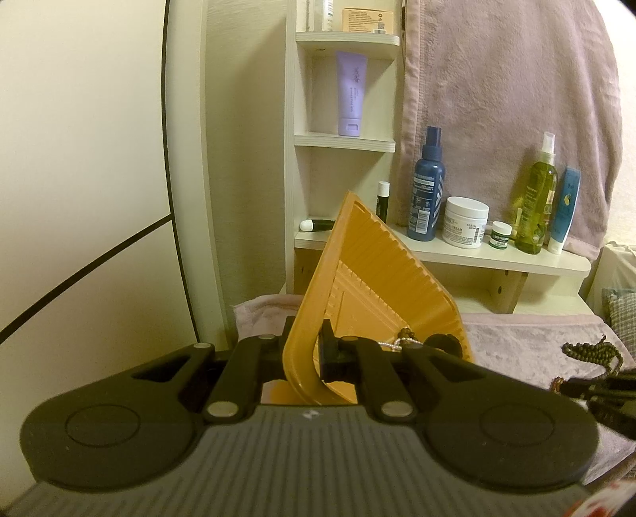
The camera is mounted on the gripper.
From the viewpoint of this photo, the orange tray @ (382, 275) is 333 millimetres away.
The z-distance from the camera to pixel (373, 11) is 248 millimetres.
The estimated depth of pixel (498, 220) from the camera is 379 millimetres.
